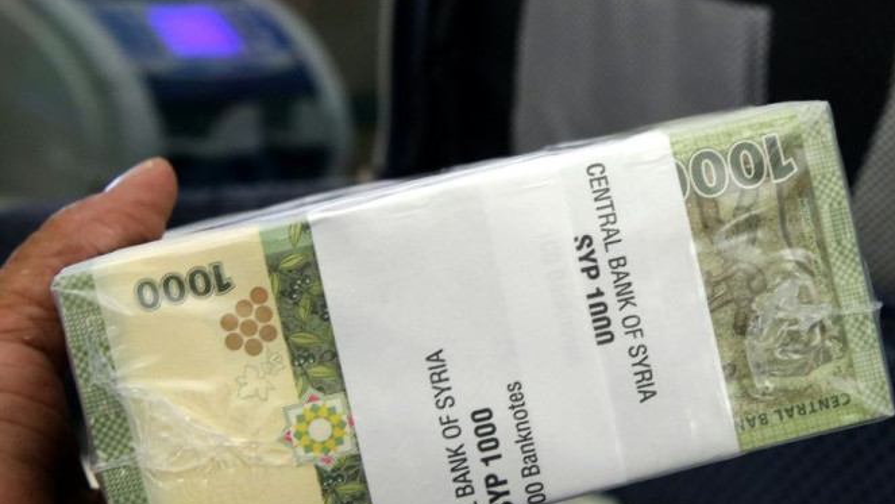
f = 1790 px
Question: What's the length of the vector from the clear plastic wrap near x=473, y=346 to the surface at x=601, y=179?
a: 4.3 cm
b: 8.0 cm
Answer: a

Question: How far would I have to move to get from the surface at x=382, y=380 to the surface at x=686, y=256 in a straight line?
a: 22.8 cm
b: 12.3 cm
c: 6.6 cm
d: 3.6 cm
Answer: c

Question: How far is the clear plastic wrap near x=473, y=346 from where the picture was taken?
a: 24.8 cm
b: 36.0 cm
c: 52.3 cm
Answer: b

